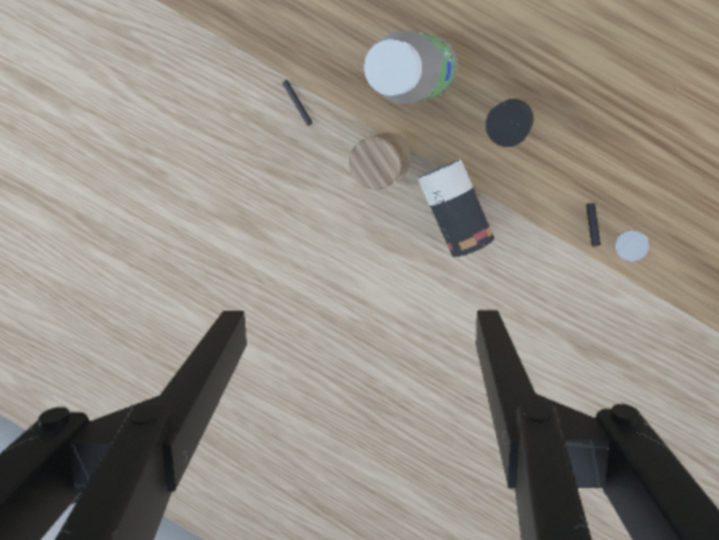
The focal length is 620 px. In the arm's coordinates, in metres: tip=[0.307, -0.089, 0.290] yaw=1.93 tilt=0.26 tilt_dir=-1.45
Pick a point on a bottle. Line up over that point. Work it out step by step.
Bottle: at (411, 67)
Where the gripper would land: (495, 154)
Error right in the image ≈ -0.038 m
Error up in the image ≈ 0.060 m
Image right, in the arm's axes = (cos(yaw), sin(yaw)) = (cos(1.93), sin(1.93)) = (-0.352, 0.936)
Image up, in the arm's axes = (-sin(yaw), cos(yaw)) = (-0.936, -0.352)
Move = error right × image right + error up × image up = -0.038 × (-0.352, 0.936) + 0.060 × (-0.936, -0.352) = (-0.043, -0.057) m
New position = tip + move = (0.307, -0.089) + (-0.043, -0.057) = (0.264, -0.146) m
Distance to move = √((-0.043)² + (-0.057)²) = 0.071 m
Lined up already (within 0.02 m)? 0.071 ≥ 0.02, so no
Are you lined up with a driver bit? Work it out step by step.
Driver bit: at (593, 225)
Where the gripper would land: (495, 154)
Error right in the image ≈ 0.069 m
Error up in the image ≈ -0.046 m
Image right, in the arm's axes = (cos(yaw), sin(yaw)) = (cos(1.93), sin(1.93)) = (-0.352, 0.936)
Image up, in the arm's axes = (-sin(yaw), cos(yaw)) = (-0.936, -0.352)
Move = error right × image right + error up × image up = 0.069 × (-0.352, 0.936) + (-0.046) × (-0.936, -0.352) = (0.019, 0.081) m
New position = tip + move = (0.307, -0.089) + (0.019, 0.081) = (0.326, -0.008) m
Distance to move = √(0.019² + 0.081²) = 0.083 m
Lined up (within 0.02 m)? 0.083 ≥ 0.02, so no
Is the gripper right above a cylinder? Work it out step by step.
Cylinder: at (509, 122)
Where the gripper would land: (495, 154)
Error right in the image ≈ 0.012 m
Error up in the image ≈ 0.026 m
Image right, in the arm's axes = (cos(yaw), sin(yaw)) = (cos(1.93), sin(1.93)) = (-0.352, 0.936)
Image up, in the arm's axes = (-sin(yaw), cos(yaw)) = (-0.936, -0.352)
Move = error right × image right + error up × image up = 0.012 × (-0.352, 0.936) + 0.026 × (-0.936, -0.352) = (-0.029, 0.002) m
New position = tip + move = (0.307, -0.089) + (-0.029, 0.002) = (0.278, -0.087) m
Distance to move = √((-0.029)² + 0.002²) = 0.029 m
Lined up (within 0.02 m)? 0.029 ≥ 0.02, so no
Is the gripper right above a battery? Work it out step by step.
Battery: at (456, 209)
Where the gripper would land: (495, 154)
Error right in the image ≈ -0.022 m
Error up in the image ≈ -0.034 m
Image right, in the arm's axes = (cos(yaw), sin(yaw)) = (cos(1.93), sin(1.93)) = (-0.352, 0.936)
Image up, in the arm's axes = (-sin(yaw), cos(yaw)) = (-0.936, -0.352)
Move = error right × image right + error up × image up = -0.022 × (-0.352, 0.936) + (-0.034) × (-0.936, -0.352) = (0.040, -0.009) m
New position = tip + move = (0.307, -0.089) + (0.040, -0.009) = (0.347, -0.098) m
Distance to move = √(0.040² + (-0.009)²) = 0.041 m
Lined up (within 0.02 m)? 0.041 ≥ 0.02, so no
